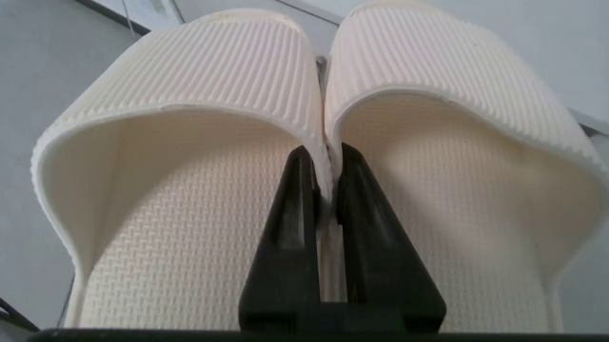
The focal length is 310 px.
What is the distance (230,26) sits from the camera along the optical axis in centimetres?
17.1

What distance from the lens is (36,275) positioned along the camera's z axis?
44.61 inches

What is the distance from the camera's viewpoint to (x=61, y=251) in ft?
3.768

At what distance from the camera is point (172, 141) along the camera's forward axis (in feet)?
0.611

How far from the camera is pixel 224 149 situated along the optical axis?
191 millimetres

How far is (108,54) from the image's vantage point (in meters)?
1.412

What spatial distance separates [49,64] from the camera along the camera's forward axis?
143.7cm

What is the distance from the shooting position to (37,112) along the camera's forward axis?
135.8 centimetres

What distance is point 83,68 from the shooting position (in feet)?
4.631
